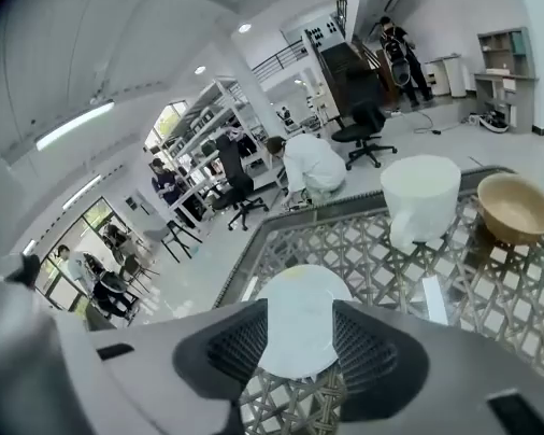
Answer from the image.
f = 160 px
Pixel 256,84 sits 2.21 meters from the camera.
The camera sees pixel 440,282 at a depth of 0.12 meters.
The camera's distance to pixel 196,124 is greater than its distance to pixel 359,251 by 2.32 meters.
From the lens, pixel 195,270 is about 2.21 meters away.
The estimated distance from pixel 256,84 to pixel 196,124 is 1.20 meters.
